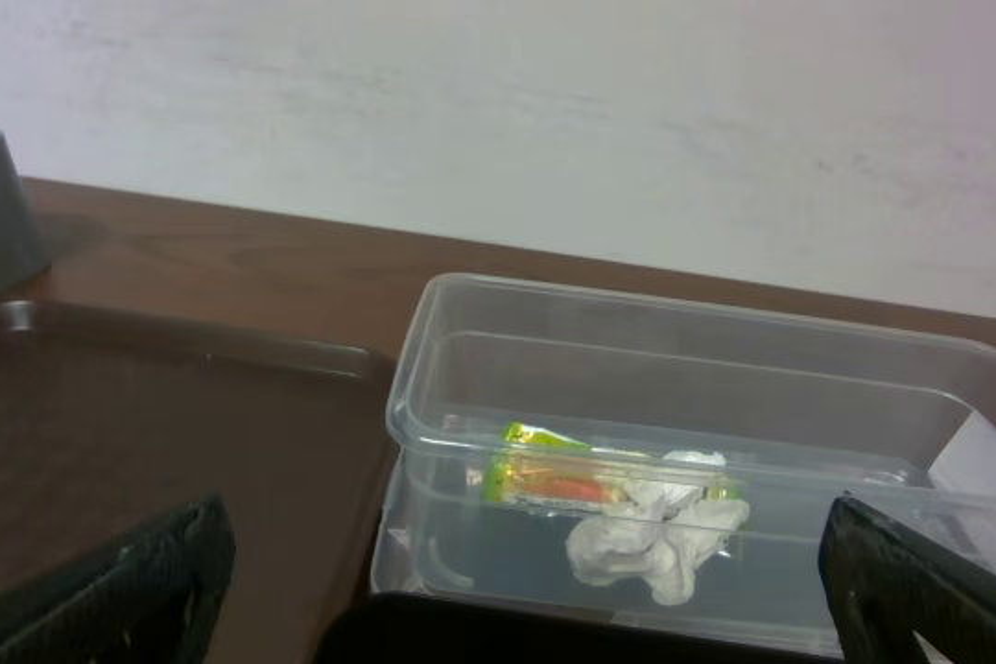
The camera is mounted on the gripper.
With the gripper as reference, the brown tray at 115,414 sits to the left.
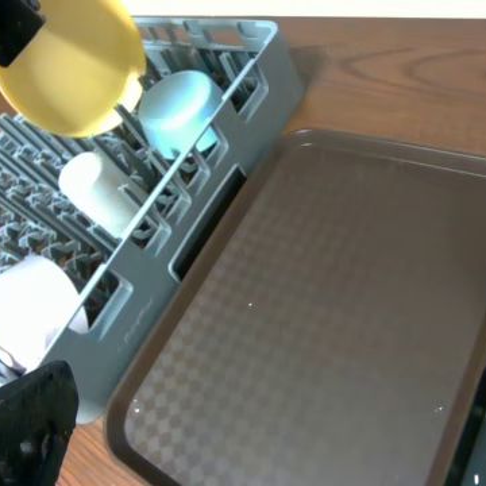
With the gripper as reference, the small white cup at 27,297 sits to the left.
